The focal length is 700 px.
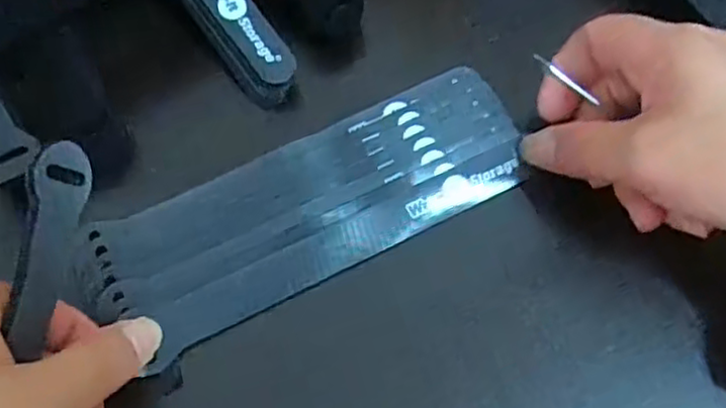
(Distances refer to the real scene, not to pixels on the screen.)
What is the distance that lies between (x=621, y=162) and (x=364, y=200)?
110mm

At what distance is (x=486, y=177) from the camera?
0.32 meters

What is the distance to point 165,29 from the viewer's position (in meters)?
0.35

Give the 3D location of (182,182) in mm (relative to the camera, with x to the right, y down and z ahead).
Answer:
(-88, -11, 342)

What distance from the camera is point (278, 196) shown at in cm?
32.2

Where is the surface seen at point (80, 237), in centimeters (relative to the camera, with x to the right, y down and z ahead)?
(-12.2, 1.5, 30.4)

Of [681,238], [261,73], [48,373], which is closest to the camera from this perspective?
[48,373]

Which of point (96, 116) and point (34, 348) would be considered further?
point (96, 116)

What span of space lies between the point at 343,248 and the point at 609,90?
0.14 metres

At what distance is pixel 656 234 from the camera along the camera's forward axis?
30.1 centimetres

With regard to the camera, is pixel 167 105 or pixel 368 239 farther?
pixel 167 105

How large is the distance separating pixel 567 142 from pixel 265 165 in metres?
0.14

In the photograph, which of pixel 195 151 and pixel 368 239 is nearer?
pixel 368 239

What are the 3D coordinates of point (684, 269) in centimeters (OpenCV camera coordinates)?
(13.5, 2.7, 29.7)

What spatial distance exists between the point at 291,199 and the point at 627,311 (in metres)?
0.16

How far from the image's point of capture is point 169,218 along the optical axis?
31.7 cm

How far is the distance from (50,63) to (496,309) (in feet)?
0.77

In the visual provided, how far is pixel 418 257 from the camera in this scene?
0.31 meters

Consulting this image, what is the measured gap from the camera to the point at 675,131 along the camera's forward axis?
257 millimetres

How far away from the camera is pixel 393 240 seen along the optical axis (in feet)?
1.02

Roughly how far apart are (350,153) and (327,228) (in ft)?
0.12

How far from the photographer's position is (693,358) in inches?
11.47

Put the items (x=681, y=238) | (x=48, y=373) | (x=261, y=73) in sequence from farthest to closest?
1. (x=261, y=73)
2. (x=681, y=238)
3. (x=48, y=373)
